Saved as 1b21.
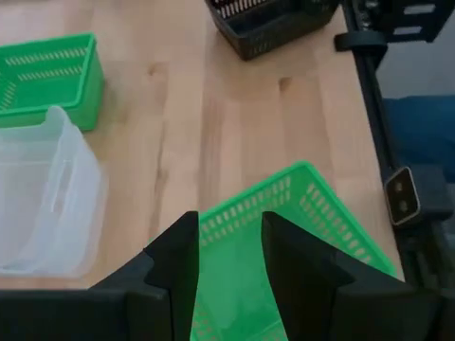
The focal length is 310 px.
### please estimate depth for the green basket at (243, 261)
0.290 m

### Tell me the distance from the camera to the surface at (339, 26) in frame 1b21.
0.422 m

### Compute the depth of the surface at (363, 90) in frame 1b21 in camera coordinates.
0.372 m

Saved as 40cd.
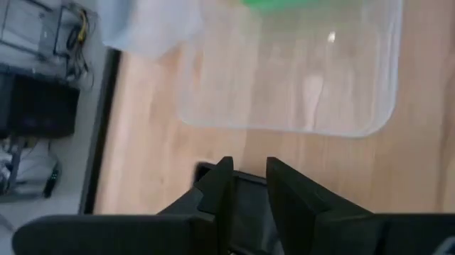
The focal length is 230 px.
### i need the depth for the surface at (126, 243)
0.036 m

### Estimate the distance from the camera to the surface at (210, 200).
0.065 m

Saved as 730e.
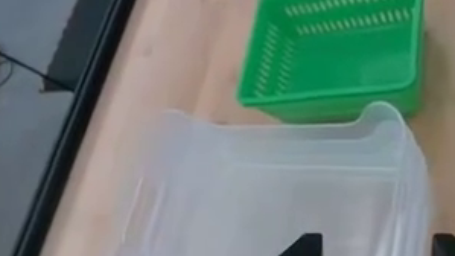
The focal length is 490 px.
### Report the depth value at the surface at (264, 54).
0.451 m

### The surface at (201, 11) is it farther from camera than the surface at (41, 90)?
no

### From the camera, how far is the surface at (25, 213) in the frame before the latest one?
2.432 m

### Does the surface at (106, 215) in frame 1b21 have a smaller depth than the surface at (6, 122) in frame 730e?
yes

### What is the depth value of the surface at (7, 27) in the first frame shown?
0.494 m

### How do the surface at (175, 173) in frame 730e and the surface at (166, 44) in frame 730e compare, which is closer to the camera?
the surface at (175, 173) in frame 730e

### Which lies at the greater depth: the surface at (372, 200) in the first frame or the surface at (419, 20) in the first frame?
the surface at (419, 20) in the first frame

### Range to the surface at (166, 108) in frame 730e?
0.571 m

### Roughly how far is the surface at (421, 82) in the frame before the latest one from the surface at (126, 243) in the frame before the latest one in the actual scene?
0.265 m

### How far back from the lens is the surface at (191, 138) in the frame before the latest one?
0.338 m

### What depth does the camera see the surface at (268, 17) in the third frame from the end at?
0.443 m

